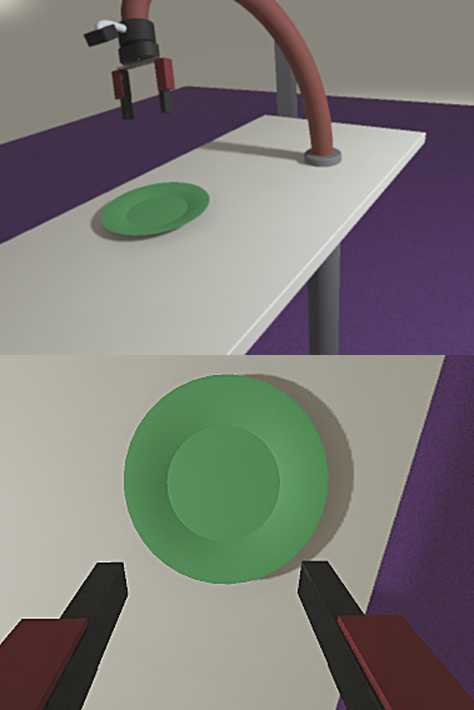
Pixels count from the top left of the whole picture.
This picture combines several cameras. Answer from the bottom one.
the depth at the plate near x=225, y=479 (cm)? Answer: approx. 32.4 cm
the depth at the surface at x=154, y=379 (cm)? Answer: approx. 32.1 cm
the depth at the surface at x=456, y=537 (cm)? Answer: approx. 121.2 cm
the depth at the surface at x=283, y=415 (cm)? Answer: approx. 30.2 cm
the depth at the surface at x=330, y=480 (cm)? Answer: approx. 31.8 cm
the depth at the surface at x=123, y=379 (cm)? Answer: approx. 32.4 cm
